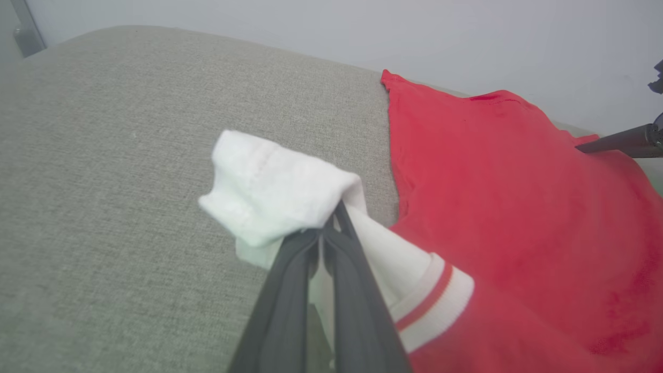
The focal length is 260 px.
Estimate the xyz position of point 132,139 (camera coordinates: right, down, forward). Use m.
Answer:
(-0.141, -0.034, 0.181)

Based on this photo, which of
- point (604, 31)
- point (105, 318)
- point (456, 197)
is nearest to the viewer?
point (105, 318)

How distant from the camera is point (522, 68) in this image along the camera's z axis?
0.51 metres

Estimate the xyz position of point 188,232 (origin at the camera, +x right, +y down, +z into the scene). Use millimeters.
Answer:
(-79, 26, 145)

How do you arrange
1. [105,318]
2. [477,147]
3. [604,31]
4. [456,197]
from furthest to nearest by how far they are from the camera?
[604,31]
[477,147]
[456,197]
[105,318]

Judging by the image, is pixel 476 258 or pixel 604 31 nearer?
pixel 476 258

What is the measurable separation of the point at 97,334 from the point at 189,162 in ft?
0.35

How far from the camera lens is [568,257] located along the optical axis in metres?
0.18

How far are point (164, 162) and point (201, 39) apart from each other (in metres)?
0.24

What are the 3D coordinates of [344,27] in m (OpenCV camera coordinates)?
(0.024, -0.300, 0.480)

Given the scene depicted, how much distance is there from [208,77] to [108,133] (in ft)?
0.35

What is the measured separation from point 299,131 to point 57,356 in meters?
0.19

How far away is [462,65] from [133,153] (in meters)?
0.56

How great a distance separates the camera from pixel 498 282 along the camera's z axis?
0.519ft

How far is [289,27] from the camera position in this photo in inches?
19.11

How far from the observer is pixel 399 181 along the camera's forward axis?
19.8cm

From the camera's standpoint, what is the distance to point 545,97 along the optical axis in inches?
21.27

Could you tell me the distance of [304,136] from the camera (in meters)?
0.21

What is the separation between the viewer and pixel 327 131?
22.7 cm

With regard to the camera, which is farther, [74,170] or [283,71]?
[283,71]

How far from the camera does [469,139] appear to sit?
0.26 metres

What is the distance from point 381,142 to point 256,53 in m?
0.21

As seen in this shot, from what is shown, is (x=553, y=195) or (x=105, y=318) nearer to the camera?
(x=105, y=318)
